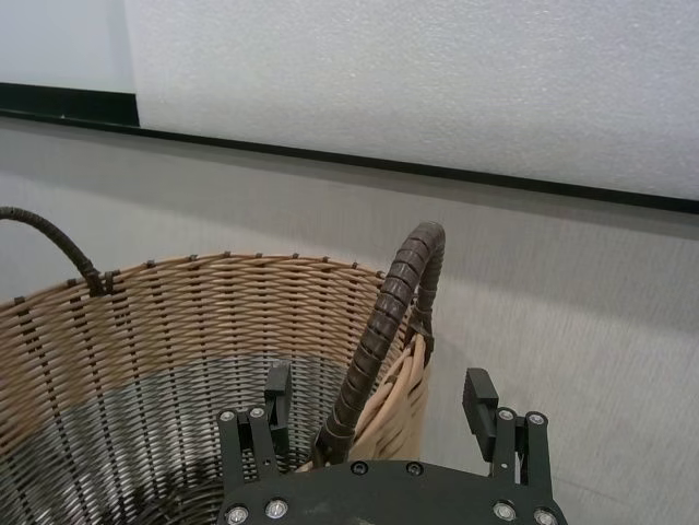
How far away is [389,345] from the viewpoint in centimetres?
15.6

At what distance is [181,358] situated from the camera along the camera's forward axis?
1.530 ft

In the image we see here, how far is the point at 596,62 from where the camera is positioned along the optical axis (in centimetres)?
36.1

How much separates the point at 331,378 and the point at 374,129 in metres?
0.279

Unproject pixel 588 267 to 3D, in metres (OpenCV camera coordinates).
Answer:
(0.242, 0.003, 0.434)

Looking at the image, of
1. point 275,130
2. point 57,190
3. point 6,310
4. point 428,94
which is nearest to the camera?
point 6,310

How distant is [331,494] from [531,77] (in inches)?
15.75

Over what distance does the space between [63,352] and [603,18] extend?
0.542 m

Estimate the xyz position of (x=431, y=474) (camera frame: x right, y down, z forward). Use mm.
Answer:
(20, 51, 105)

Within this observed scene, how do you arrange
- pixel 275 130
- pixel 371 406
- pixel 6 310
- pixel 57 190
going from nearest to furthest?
pixel 371 406 < pixel 6 310 < pixel 275 130 < pixel 57 190

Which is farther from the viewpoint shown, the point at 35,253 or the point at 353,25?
the point at 35,253

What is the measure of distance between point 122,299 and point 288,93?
0.958ft

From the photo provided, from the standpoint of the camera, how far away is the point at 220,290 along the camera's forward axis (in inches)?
18.59

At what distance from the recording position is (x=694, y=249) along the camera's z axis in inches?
15.27

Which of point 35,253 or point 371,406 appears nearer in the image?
point 371,406

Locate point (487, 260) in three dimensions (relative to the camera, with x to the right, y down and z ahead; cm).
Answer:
(15.4, -0.5, 47.9)

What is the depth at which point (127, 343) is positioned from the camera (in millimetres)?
427

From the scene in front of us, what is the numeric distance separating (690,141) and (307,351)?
40.9 cm

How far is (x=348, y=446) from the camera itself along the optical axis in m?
0.163

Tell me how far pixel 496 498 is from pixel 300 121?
477 millimetres

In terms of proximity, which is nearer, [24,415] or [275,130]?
[24,415]

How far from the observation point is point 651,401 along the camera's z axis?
0.447 meters

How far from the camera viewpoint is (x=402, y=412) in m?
0.227
